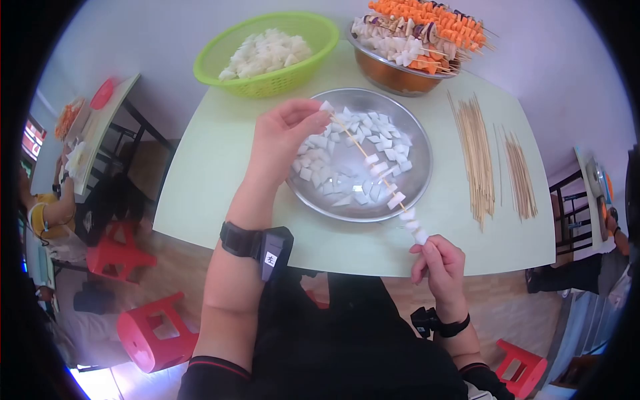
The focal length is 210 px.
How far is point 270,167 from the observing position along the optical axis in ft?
0.723

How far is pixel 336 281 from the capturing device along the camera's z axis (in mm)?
525

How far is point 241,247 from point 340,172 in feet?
0.625

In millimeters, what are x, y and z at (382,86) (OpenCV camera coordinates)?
(109, -232, 379)

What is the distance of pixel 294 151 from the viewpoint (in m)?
0.236

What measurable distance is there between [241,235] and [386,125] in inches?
11.96

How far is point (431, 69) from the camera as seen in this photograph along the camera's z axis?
269mm

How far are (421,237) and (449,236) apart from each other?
12.0 cm

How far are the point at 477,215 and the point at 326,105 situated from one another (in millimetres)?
330

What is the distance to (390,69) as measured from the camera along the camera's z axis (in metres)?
0.331

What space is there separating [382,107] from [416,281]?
0.304m

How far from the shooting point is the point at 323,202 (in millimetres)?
312

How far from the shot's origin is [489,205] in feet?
1.061

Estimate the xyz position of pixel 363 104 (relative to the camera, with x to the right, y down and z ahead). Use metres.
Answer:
(0.061, -0.172, 0.355)

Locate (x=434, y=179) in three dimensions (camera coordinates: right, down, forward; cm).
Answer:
(19.1, -3.1, 34.4)

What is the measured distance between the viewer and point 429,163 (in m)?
0.299

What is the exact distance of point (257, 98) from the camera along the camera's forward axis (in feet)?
1.136

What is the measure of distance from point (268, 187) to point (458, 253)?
257 mm
